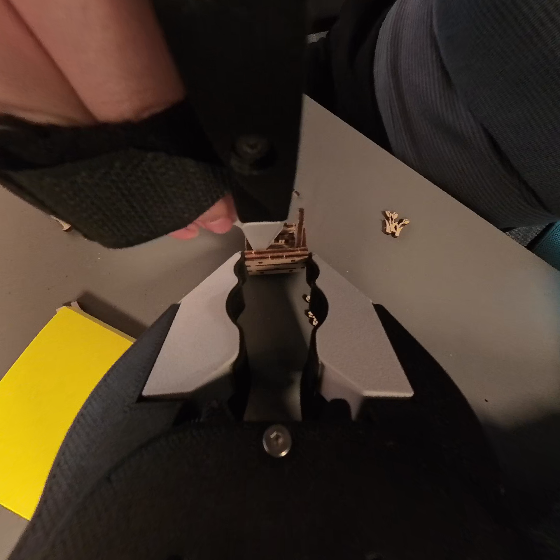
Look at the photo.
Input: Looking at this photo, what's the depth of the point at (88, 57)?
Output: approx. 3.3 cm
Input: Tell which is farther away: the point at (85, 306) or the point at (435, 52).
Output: the point at (435, 52)
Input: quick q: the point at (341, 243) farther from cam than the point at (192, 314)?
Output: yep
